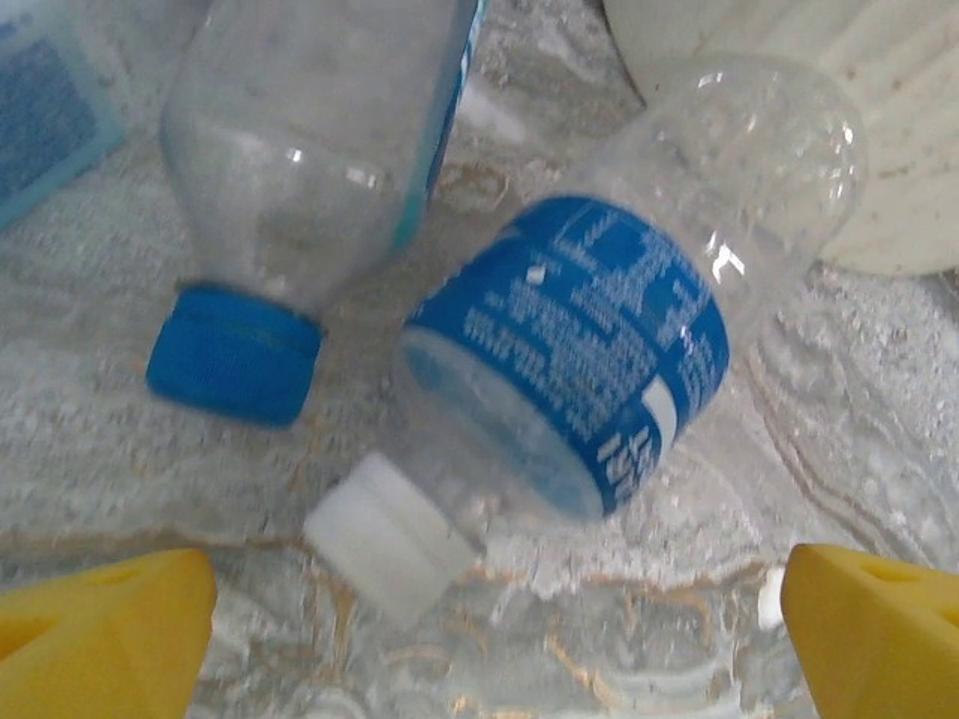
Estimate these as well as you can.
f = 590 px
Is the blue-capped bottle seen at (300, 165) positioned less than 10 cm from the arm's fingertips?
yes

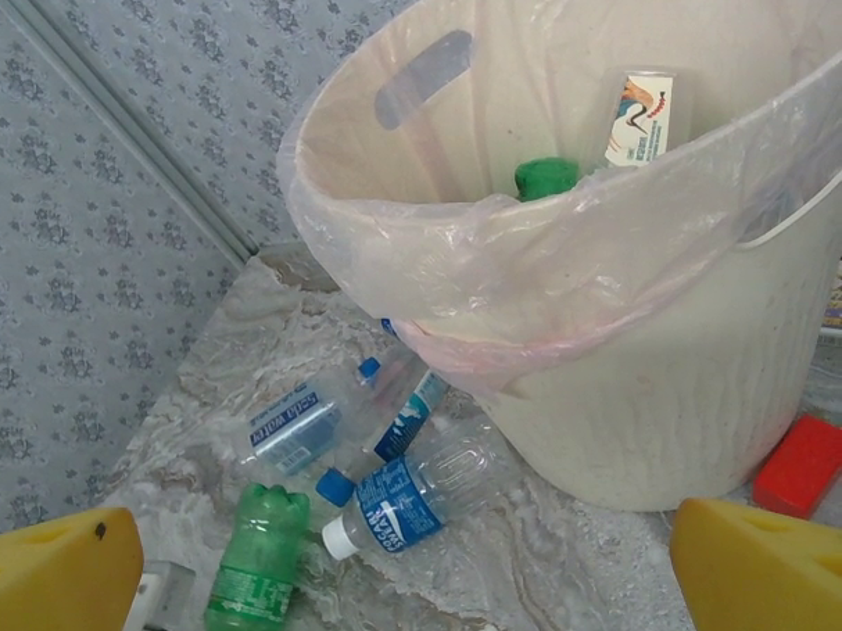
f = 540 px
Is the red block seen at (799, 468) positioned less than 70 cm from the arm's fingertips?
yes

